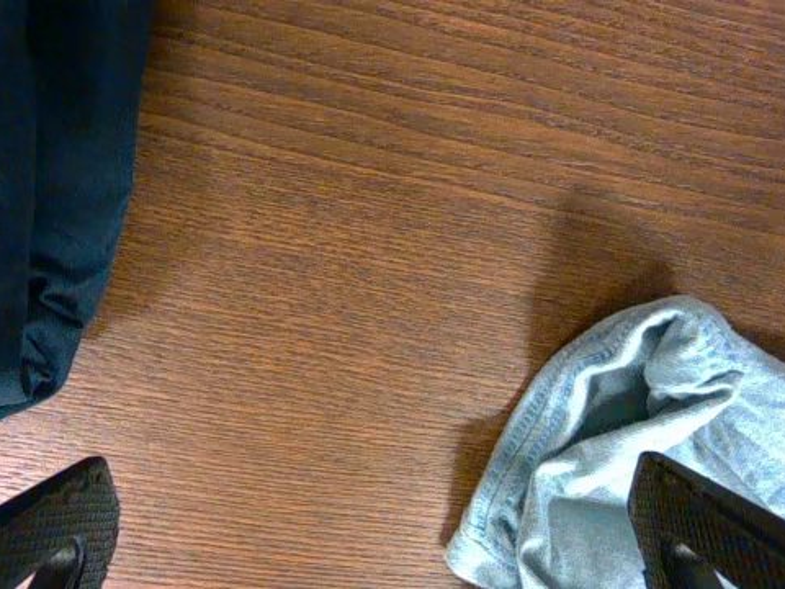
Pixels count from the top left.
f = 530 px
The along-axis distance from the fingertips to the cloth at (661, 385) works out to 53mm.
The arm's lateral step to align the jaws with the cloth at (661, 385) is 81mm right.
